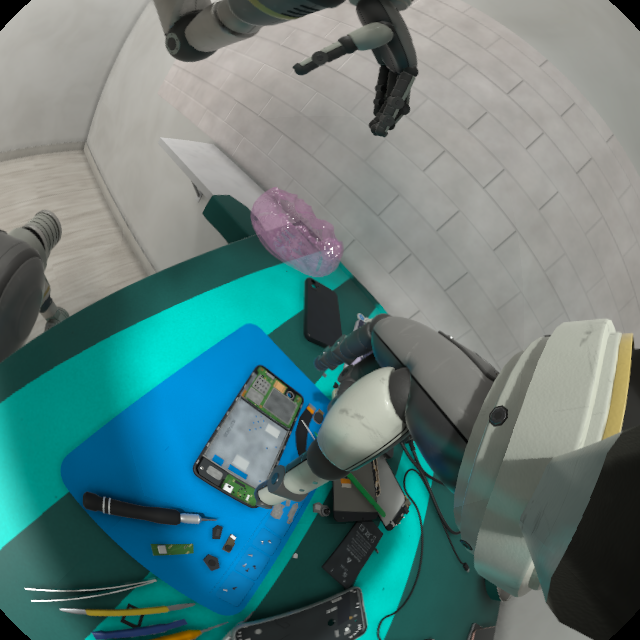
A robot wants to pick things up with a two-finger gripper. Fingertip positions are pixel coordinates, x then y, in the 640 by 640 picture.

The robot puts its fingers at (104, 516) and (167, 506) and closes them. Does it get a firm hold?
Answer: No

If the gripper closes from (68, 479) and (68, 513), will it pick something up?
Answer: No

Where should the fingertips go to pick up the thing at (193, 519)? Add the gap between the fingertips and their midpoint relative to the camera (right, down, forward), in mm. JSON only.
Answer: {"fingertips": [[148, 492], [148, 533]], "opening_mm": 35, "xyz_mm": [-135, 152, 132]}

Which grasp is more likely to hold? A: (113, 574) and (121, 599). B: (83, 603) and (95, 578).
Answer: A

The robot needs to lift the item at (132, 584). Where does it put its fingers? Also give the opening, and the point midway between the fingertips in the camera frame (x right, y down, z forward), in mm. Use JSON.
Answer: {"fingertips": [[81, 573], [98, 607]], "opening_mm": 31, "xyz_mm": [-168, 198, 53]}

